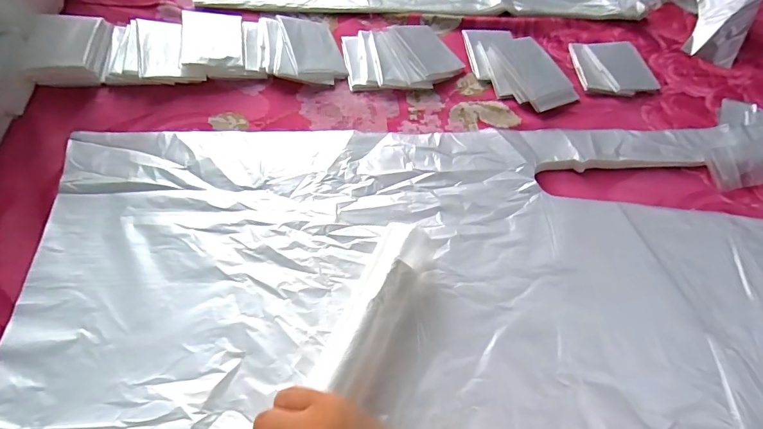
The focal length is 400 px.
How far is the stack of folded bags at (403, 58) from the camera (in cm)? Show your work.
Opposite edges: (345, 66), (464, 63)
Actual size ≈ 13.8 cm
Apparent size = √((464 - 345)² + (66 - 63)²) = 119 px
Depth = focal length × actual size / apparent size = 400 × 13.8 / 119 = 46.4 cm
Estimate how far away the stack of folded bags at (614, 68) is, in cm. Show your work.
Opposite edges: (568, 44), (660, 88)
Actual size ≈ 12.3 cm
Apparent size = √((660 - 568)² + (88 - 44)²) = 102 px
Depth = focal length × actual size / apparent size = 400 × 12.3 / 102 = 48.2 cm
